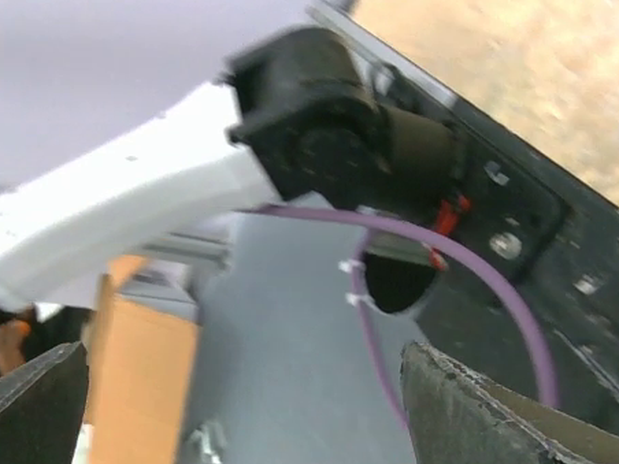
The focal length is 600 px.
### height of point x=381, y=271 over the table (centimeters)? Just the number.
0.0

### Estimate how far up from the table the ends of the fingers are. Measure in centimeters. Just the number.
20.6

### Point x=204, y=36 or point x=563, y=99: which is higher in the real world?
point x=204, y=36

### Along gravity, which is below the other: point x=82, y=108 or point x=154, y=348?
point x=154, y=348

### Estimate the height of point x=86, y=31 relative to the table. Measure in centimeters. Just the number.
21.0

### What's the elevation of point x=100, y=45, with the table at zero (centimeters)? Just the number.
19.5

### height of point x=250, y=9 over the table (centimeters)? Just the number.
6.7

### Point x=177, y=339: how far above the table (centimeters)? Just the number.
5.1

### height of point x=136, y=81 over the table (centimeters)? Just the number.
15.2

